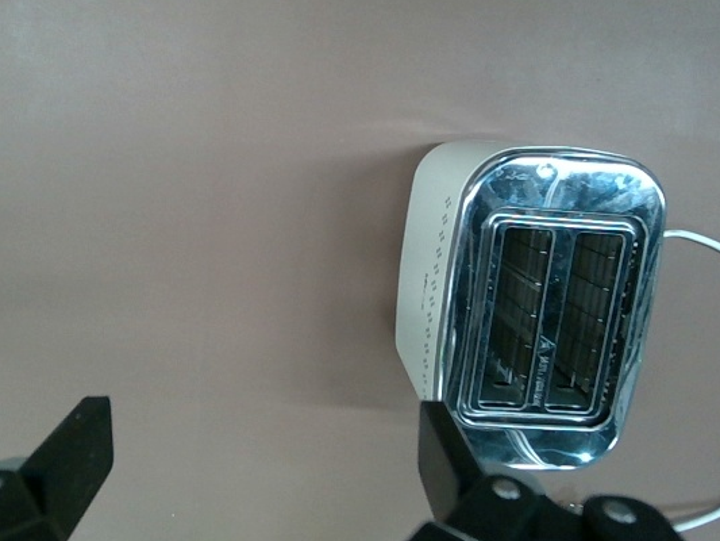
Operator: What depth does the camera see the toaster located at x=531, y=287 at?
1) 80.4 cm
2) 39.3 cm
3) 19.2 cm
4) 9.4 cm
Robot: 2) 39.3 cm
Operator: Left/right offset of the toaster located at x=531, y=287 with respect to the end effector?
1) 18.4 cm left
2) 18.4 cm right
Robot: 2) 18.4 cm right
